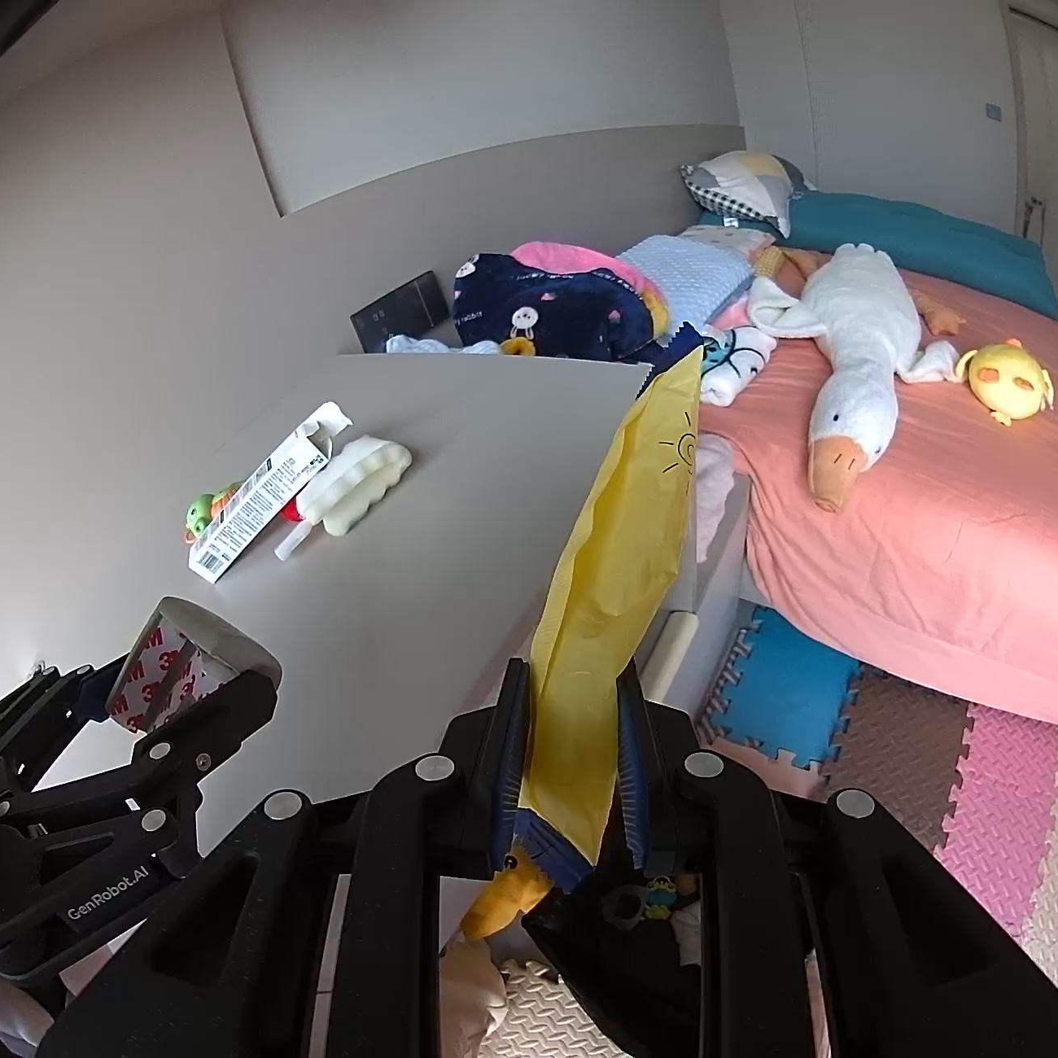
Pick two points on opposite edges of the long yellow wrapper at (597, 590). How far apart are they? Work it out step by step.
Physical size: about 2.6 cm
Edges: (553, 578), (658, 607)
Size in the image = sqrt((658 - 553)^2 + (607 - 578)^2) = 109 px
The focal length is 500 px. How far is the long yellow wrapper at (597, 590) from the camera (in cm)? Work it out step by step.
Depth = focal length * physical size / size in the image = 500 * 2.6 / 109 = 11.9 cm
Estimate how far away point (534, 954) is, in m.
0.667
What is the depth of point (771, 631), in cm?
101.7
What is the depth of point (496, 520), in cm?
29.8
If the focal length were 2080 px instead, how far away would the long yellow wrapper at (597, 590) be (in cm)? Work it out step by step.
Depth = focal length * physical size / size in the image = 2080 * 2.6 / 109 = 49.6 cm
